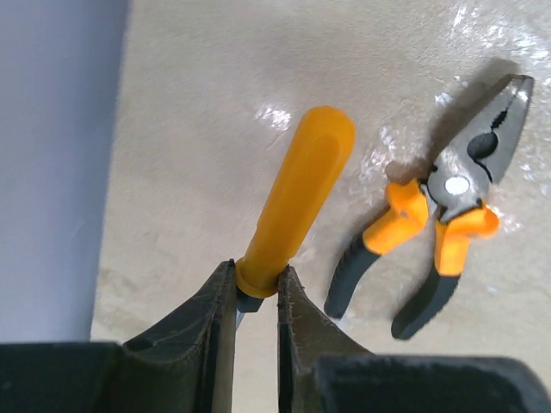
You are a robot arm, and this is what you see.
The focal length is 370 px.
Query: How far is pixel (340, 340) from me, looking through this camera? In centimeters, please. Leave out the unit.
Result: 7
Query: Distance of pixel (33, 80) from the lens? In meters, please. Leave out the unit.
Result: 0.15
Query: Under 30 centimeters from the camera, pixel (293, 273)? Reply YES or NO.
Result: YES
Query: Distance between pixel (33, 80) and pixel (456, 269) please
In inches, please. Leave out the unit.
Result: 8
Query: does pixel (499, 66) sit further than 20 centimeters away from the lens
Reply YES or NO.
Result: NO
